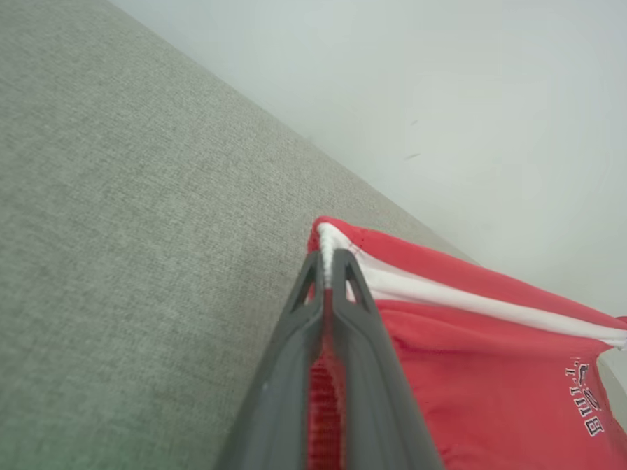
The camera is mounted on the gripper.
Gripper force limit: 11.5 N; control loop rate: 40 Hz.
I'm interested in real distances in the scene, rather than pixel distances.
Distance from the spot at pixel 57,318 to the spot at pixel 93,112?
approx. 8.8 centimeters
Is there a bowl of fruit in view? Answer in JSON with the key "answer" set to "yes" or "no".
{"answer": "no"}
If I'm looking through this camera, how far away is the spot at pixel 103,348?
approx. 9.0 centimeters
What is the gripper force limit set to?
The gripper force limit is 11.5 N.
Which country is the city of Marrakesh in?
Morocco
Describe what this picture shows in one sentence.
A gripper's dark jaws are at a piece of red fabric with a white stripe and some white markings, in front of a grey textured surface and a pale wall.
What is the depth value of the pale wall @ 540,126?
approx. 42.3 centimeters
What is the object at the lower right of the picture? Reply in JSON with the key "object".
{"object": "red cloth with a white stripe"}
